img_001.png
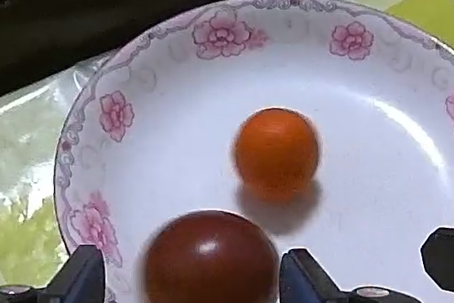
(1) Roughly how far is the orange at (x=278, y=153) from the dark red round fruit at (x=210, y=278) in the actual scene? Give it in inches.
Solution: about 2.7 inches
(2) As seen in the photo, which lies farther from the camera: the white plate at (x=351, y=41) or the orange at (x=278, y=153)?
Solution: the white plate
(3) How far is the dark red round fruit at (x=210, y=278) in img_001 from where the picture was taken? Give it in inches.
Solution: about 6.4 inches
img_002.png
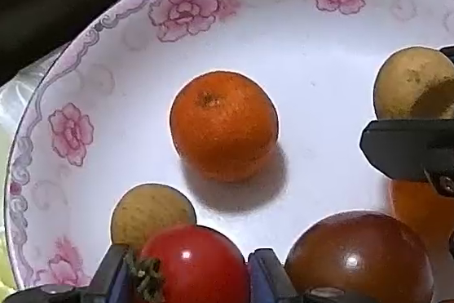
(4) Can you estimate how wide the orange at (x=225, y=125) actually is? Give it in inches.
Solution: about 1.3 inches
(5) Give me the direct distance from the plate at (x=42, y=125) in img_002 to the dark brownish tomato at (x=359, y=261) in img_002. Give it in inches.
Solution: about 4.2 inches
